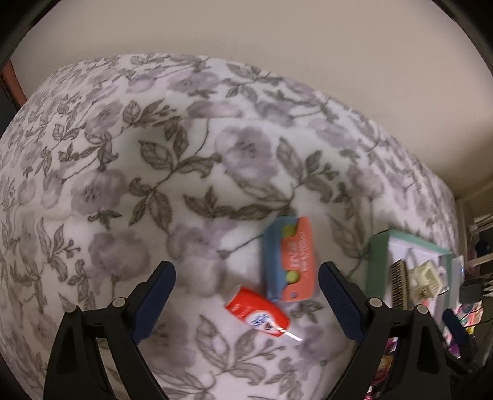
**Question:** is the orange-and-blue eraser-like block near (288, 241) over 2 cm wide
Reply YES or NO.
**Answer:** YES

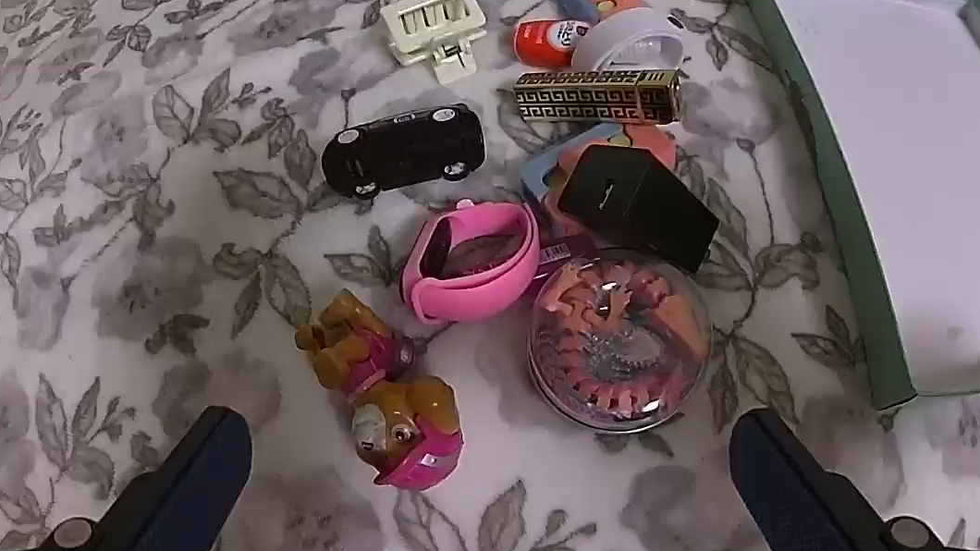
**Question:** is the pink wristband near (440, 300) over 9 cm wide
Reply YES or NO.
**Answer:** NO

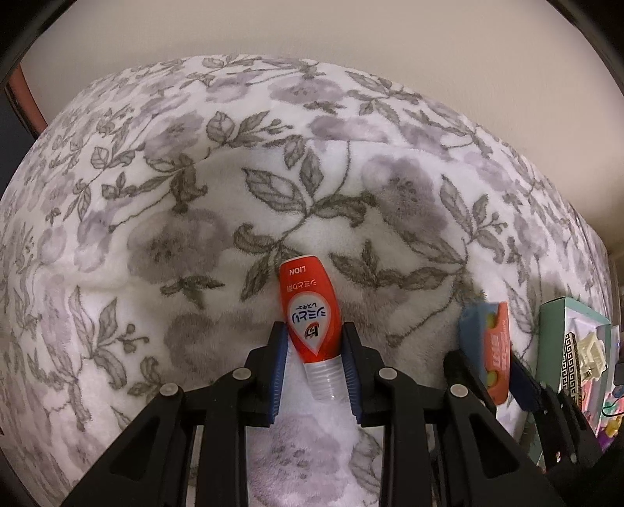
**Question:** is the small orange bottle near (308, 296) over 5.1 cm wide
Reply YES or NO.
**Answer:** NO

